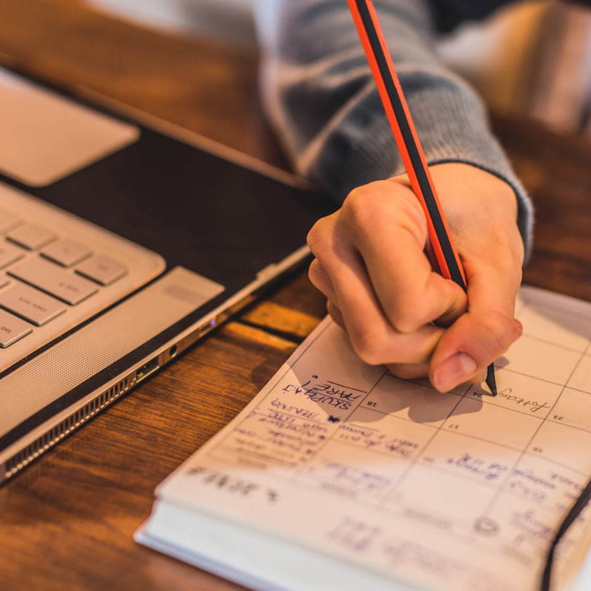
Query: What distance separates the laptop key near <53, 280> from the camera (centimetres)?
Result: Looks like 36.4 cm.
